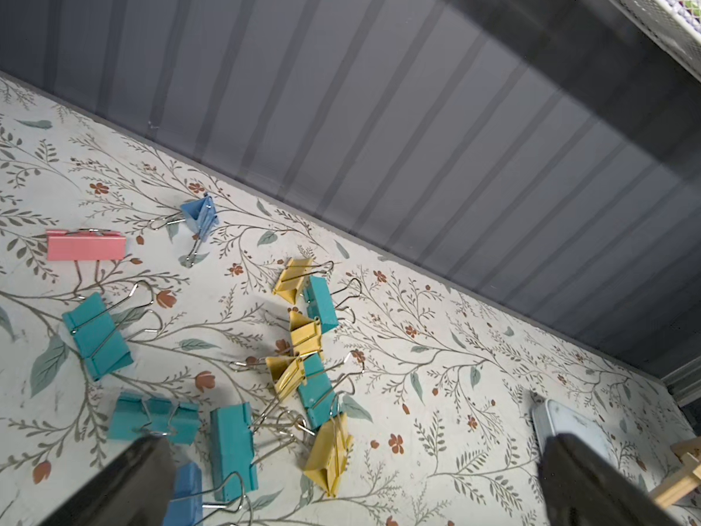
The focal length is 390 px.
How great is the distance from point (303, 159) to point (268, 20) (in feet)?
0.498

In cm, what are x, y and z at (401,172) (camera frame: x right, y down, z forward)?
(6.6, -11.0, 50.3)

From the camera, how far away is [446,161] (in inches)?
19.33

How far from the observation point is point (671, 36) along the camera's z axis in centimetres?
32.4

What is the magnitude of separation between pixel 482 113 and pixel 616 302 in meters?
0.413

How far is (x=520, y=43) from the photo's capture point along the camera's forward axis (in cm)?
40.4

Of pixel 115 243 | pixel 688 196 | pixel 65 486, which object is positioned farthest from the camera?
pixel 688 196

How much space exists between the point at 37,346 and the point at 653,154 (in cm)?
65.1

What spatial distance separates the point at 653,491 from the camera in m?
0.474

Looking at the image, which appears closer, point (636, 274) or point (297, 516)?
point (297, 516)

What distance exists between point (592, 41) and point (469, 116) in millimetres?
140

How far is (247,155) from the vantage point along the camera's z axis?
0.488m

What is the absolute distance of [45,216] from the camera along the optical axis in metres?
0.318

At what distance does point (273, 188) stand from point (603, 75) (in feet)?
1.339

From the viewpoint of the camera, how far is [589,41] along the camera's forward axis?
0.402 metres

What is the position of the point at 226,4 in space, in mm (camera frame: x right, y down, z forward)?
(-126, -246, 382)

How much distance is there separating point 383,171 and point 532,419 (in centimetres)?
33.0

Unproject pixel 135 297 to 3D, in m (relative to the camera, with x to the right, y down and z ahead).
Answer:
(-0.171, 0.025, 0.316)

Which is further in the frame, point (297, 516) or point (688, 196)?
point (688, 196)

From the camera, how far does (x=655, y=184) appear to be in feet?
1.682

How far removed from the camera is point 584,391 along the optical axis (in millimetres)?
576

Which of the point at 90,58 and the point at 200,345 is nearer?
the point at 200,345

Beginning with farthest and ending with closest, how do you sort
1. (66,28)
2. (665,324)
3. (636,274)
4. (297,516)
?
(665,324), (636,274), (66,28), (297,516)
